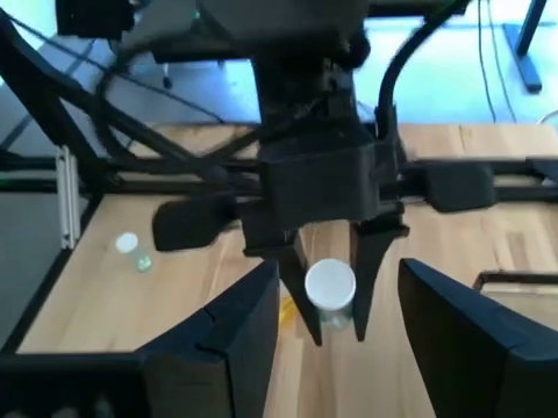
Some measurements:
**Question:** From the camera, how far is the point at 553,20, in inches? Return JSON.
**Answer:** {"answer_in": 93.9}

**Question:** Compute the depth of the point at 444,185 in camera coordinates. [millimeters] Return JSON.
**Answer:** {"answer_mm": 201}

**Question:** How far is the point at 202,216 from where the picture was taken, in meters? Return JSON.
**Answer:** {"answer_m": 0.200}

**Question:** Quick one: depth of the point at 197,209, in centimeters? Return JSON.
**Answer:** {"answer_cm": 20.1}

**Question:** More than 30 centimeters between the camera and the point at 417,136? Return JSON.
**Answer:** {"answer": true}

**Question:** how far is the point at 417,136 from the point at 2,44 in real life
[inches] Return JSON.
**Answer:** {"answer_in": 23.1}

